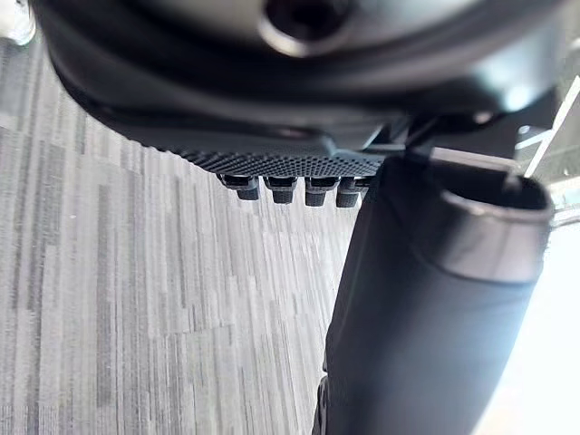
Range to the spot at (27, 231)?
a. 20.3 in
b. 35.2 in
a.
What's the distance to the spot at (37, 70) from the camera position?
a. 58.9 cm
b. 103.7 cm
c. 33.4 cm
a.
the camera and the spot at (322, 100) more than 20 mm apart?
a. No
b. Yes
b.
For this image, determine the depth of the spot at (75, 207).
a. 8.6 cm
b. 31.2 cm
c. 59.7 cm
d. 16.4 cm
c.
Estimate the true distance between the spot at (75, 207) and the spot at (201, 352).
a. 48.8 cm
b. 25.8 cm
a.
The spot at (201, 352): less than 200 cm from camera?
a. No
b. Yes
b.
